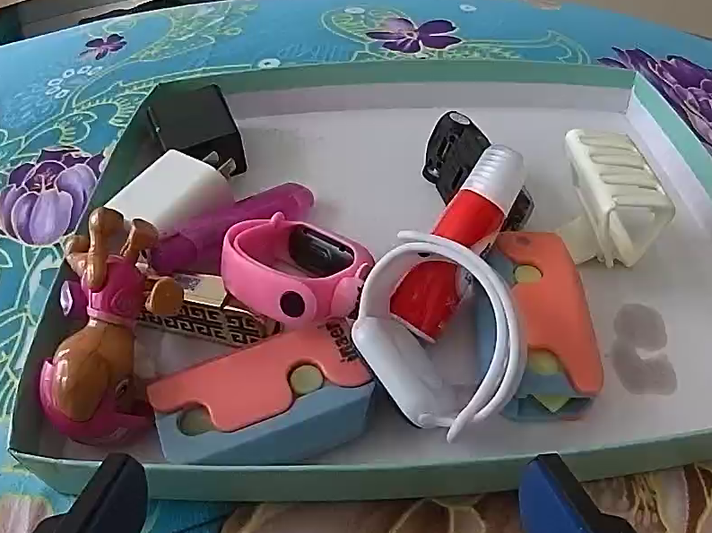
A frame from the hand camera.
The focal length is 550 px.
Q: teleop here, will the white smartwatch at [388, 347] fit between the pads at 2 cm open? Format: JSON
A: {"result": false}
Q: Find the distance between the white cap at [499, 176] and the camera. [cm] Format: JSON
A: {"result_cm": 18.2}
